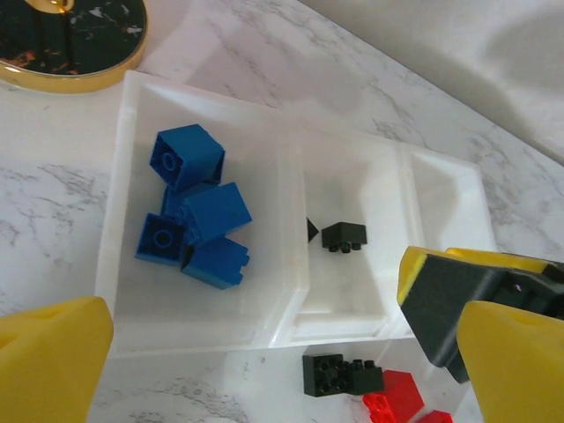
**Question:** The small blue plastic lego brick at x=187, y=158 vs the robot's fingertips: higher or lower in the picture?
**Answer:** higher

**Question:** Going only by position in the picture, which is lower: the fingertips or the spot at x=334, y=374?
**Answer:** the spot at x=334, y=374

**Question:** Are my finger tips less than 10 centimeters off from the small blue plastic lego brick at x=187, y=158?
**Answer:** no

